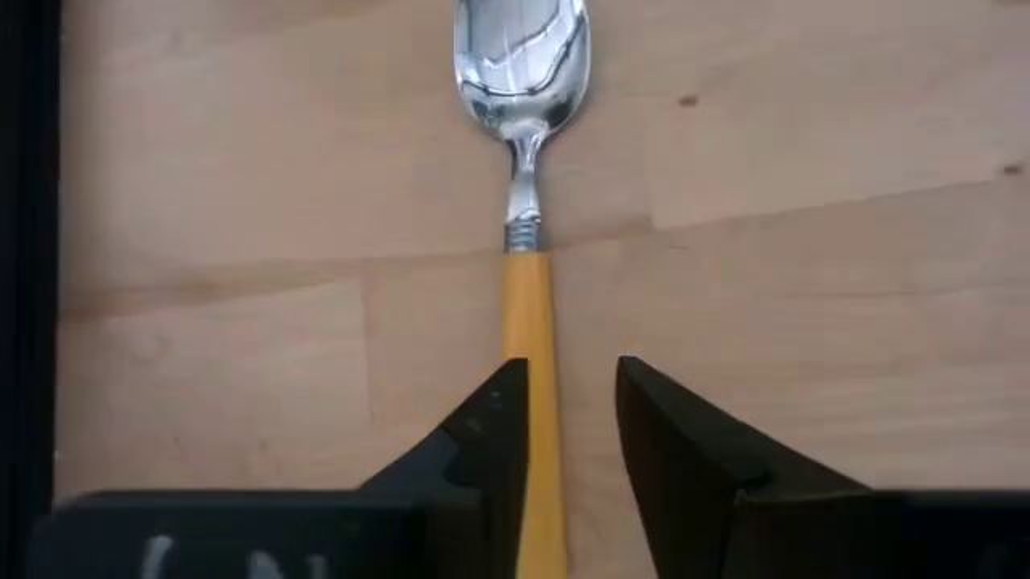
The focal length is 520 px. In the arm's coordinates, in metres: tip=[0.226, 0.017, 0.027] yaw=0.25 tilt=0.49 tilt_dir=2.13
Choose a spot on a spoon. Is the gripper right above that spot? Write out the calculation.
Spoon: at (528, 306)
Spot straight below the gripper: (573, 382)
Error right in the picture ~ -0.010 m
Error up in the picture ~ 0.018 m
Picture right, in the arm's axes = (cos(yaw), sin(yaw)) = (cos(0.25), sin(0.25)) = (0.969, 0.247)
Picture up, in the arm's axes = (-sin(yaw), cos(yaw)) = (-0.247, 0.969)
Move = error right * picture right + error up * picture up = -0.010 * (0.969, 0.247) + 0.018 * (-0.247, 0.969) = (-0.014, 0.015) m
Target = tip + move = (0.226, 0.017) + (-0.014, 0.015) = (0.212, 0.032) m
Length of the move = sqrt((-0.014)**2 + 0.015**2) = 0.021 m
Lined up (within 0.02 m)? 0.021 >= 0.02, so no
